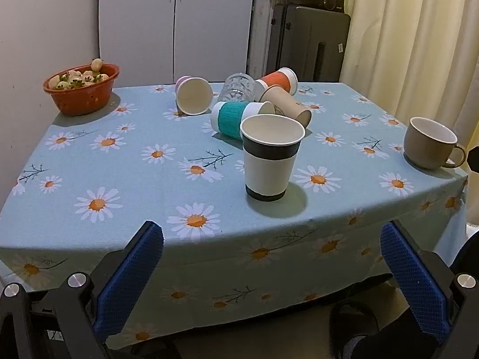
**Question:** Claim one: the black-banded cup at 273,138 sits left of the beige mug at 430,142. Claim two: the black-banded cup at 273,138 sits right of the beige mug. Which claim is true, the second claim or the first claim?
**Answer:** the first claim

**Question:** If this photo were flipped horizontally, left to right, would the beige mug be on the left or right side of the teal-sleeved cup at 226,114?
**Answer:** left

